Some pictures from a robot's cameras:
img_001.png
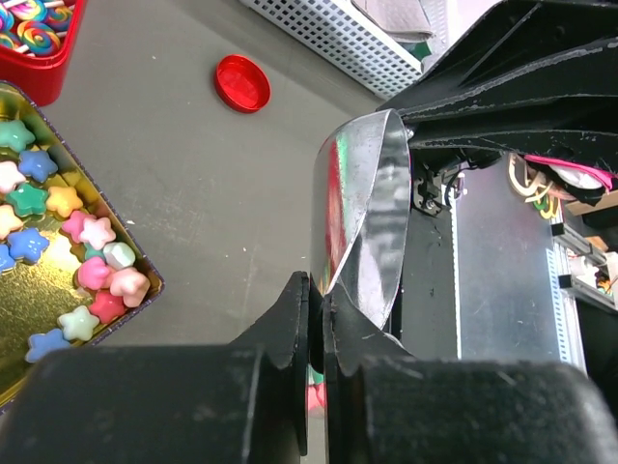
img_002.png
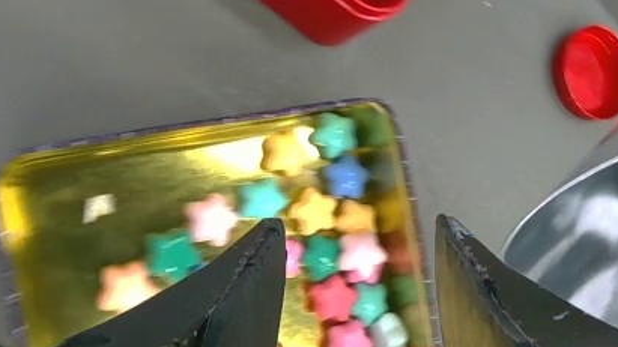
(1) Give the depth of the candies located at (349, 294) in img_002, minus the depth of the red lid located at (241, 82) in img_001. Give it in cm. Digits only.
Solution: -12
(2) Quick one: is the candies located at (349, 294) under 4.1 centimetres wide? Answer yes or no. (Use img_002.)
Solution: Yes.
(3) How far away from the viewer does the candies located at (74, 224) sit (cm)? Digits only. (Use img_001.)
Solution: 27
